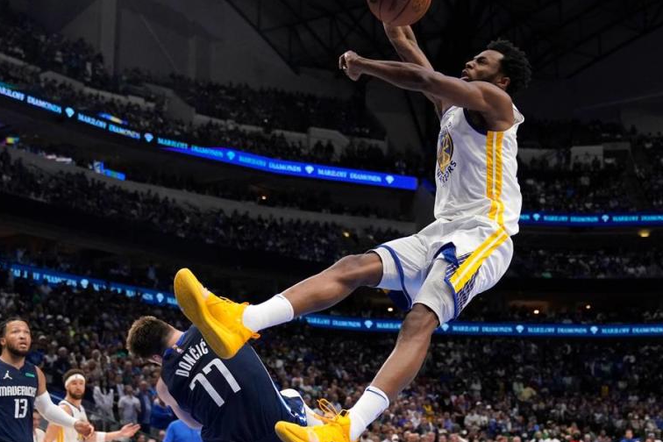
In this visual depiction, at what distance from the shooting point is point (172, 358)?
4898 millimetres

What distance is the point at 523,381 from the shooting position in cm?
3350

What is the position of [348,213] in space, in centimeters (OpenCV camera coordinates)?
(68, -30, 3787)

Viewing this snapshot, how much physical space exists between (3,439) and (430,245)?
385 centimetres

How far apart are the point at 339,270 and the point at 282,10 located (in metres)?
35.1

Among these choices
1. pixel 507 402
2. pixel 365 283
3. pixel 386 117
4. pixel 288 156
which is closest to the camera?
pixel 365 283

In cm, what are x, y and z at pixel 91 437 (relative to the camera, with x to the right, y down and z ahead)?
(-227, 205, 903)

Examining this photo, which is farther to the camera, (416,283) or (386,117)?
(386,117)

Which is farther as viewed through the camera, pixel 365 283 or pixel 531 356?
pixel 531 356

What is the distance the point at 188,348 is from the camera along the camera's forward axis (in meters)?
4.86

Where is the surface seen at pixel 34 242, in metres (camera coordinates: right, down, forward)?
(-9.89, 0.71, 31.73)

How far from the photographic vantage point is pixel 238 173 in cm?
3608

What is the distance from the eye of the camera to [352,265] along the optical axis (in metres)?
5.07

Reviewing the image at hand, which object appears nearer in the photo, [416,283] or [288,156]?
[416,283]

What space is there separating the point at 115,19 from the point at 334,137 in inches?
382

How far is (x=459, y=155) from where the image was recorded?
17.9 ft

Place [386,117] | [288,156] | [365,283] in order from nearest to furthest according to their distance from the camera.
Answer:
[365,283], [288,156], [386,117]

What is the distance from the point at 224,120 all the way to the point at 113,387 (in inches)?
738

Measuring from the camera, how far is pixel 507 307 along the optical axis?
39.6m

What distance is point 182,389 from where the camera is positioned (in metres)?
4.86

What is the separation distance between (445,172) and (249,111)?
32345 mm

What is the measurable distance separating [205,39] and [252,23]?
2.02 meters

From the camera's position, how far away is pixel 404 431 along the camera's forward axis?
21625 millimetres
